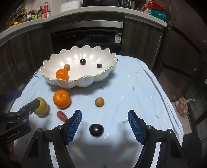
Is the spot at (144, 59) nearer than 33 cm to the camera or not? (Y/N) N
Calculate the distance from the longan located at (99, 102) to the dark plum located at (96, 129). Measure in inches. 2.7 in
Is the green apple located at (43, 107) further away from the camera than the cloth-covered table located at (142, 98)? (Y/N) N
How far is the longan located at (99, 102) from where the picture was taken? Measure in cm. 18.3 cm
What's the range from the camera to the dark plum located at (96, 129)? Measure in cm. 13.1 cm
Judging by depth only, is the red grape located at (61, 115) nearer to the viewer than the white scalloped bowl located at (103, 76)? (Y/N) Y
